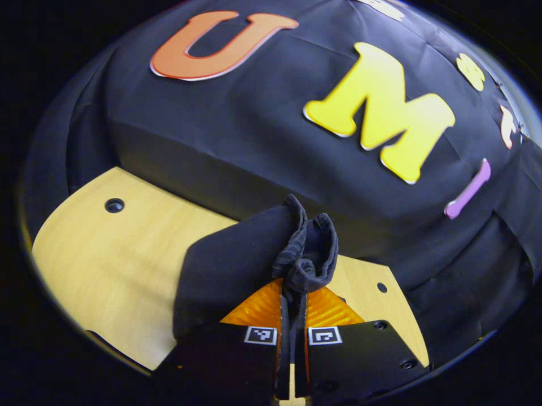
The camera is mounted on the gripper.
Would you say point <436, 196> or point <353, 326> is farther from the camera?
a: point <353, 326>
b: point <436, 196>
b
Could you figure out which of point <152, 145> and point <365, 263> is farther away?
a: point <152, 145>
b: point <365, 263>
b
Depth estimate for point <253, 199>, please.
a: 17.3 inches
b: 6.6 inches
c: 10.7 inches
a
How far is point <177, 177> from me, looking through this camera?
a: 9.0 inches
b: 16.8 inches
b
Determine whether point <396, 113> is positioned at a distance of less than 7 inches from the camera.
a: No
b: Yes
a
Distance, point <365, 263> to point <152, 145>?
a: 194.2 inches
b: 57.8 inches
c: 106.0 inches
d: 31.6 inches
d
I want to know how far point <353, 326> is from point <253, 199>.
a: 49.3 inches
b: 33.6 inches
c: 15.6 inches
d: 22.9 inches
c
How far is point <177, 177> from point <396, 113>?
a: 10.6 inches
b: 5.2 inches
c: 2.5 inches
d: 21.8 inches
d
